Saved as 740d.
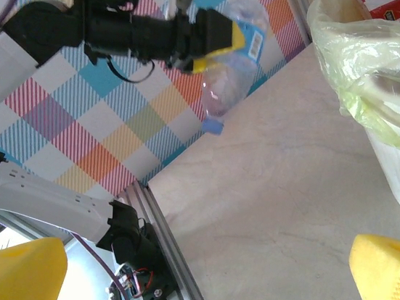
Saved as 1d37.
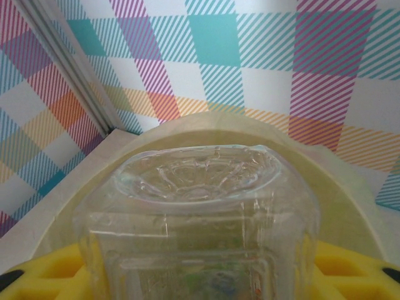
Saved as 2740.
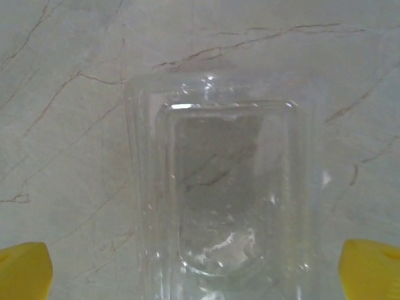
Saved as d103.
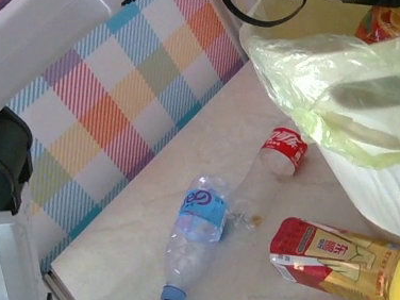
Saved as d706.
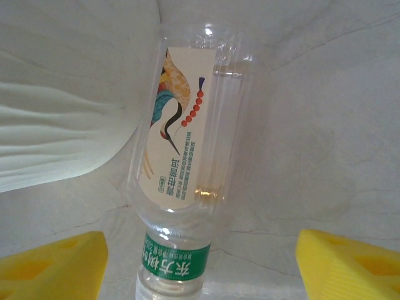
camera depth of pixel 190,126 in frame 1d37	27 cm
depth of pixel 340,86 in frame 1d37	36 cm
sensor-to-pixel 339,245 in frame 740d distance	41 cm
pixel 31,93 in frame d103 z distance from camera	78 cm
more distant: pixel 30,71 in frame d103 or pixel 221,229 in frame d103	Pixel 221,229 in frame d103
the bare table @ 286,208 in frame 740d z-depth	51 cm
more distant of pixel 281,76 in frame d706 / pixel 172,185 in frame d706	Pixel 281,76 in frame d706
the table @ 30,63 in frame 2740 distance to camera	13 cm
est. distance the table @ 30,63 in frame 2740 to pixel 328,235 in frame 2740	15 cm
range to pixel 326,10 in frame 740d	30 cm
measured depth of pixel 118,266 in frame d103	71 cm
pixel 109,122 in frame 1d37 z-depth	83 cm
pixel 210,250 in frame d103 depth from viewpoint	61 cm
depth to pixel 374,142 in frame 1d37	40 cm
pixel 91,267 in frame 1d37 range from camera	7 cm
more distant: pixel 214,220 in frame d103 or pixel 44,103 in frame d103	Pixel 44,103 in frame d103
